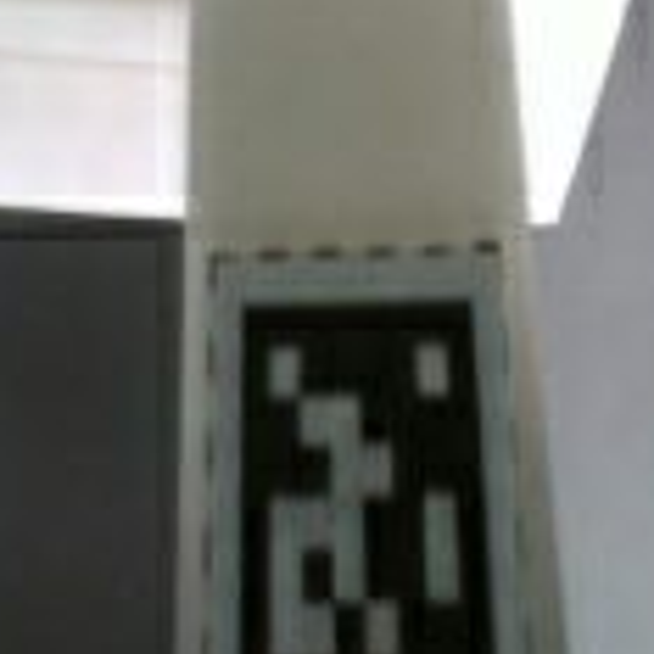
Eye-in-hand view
> How far away does pixel 75,528 sit from the point where this was shot? Report lengths in cm.
26 centimeters
> the depth at pixel 600,204? Report lengths in cm.
20 centimeters
> Does the camera see pixel 97,304 from a shorter distance than pixel 64,86? Return a boolean.
false
> Tell me the distance between the camera and pixel 97,405. Report lengths in cm.
23 centimeters
